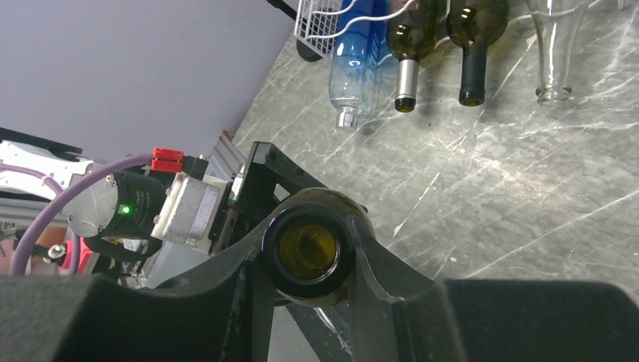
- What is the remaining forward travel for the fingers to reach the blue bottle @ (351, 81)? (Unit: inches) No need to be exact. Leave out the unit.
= 14
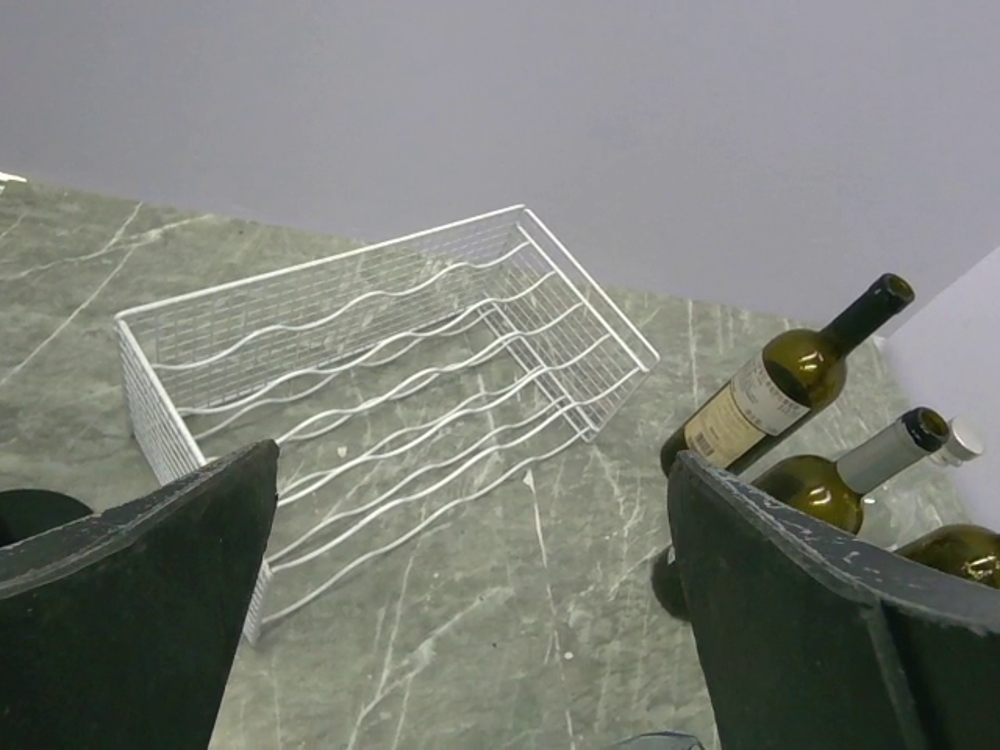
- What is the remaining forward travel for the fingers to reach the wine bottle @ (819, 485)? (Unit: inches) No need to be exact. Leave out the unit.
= 6
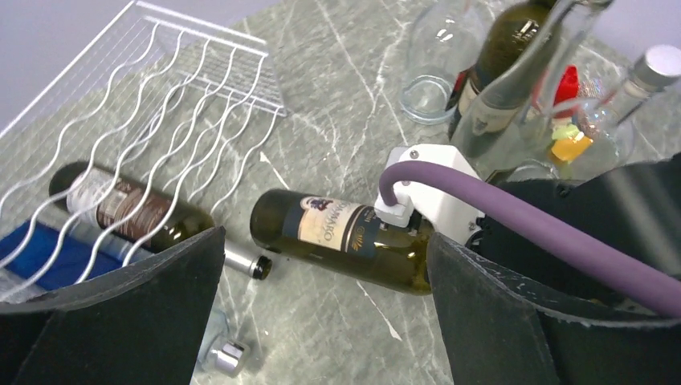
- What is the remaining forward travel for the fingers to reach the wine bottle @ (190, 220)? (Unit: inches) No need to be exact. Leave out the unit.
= 6
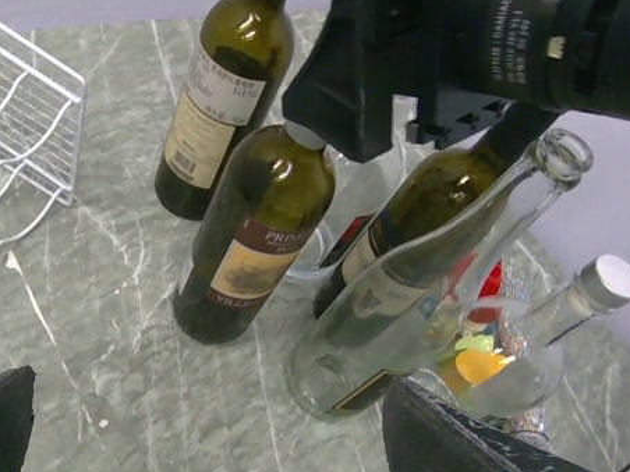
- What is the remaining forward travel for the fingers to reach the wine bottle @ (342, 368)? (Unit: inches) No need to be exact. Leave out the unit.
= 7
